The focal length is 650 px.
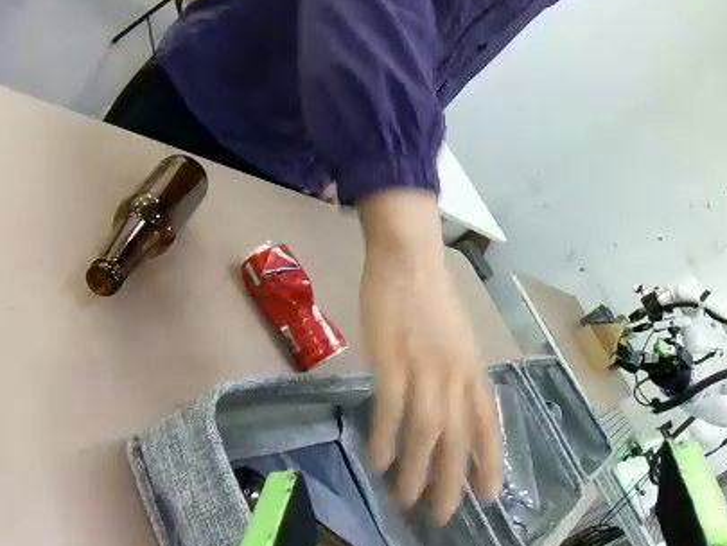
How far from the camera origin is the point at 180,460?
14.20 inches

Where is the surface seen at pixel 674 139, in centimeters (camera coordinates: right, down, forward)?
(200.0, -88.9, 381.7)

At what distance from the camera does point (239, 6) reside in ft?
2.50

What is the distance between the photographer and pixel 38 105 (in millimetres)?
516

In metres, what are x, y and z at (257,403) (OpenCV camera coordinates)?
(-0.079, 0.095, 0.466)

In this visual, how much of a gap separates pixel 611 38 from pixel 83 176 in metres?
3.54

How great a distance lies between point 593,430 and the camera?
1171 mm

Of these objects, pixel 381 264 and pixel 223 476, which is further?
pixel 381 264

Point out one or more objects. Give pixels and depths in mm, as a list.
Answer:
- red can (293, 306): 614 mm

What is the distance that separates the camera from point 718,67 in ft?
12.15

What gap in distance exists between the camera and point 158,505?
376mm

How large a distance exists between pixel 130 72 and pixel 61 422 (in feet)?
8.20

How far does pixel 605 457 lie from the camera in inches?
44.02

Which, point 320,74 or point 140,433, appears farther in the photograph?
point 320,74

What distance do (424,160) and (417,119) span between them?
0.03 meters

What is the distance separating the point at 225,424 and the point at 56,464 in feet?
0.48

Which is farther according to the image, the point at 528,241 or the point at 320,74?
the point at 528,241

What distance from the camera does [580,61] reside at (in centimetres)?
349.2
